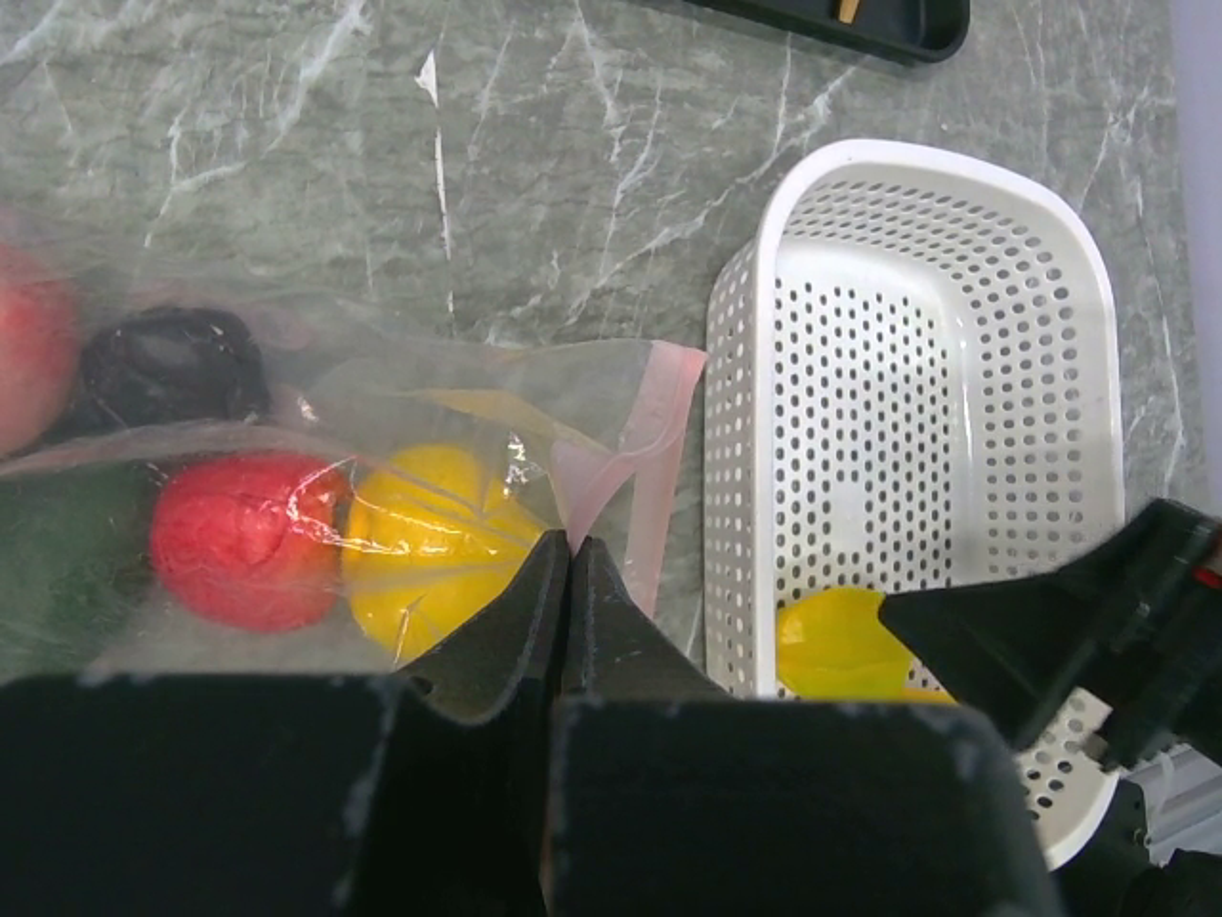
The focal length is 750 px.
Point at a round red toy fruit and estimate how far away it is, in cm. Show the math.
Location: (243, 543)
Endpoints: (153, 528), (337, 549)
Apparent size = √((337 - 153)² + (549 - 528)²) = 185 px
Actual size ≈ 6.1 cm
Distance from the camera = focal length · actual size / apparent size = 750 · 6.1 / 185 = 24.7 cm
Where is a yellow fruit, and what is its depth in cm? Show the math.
Location: (440, 535)
Endpoints: (351, 610), (495, 479)
Apparent size = √((495 - 351)² + (610 - 479)²) = 195 px
Actual size ≈ 6.7 cm
Distance from the camera = focal length · actual size / apparent size = 750 · 6.7 / 195 = 25.8 cm
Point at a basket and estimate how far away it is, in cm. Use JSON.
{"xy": [913, 400], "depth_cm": 45.5}
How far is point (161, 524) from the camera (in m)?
0.250
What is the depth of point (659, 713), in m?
0.033
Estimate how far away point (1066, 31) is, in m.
0.539
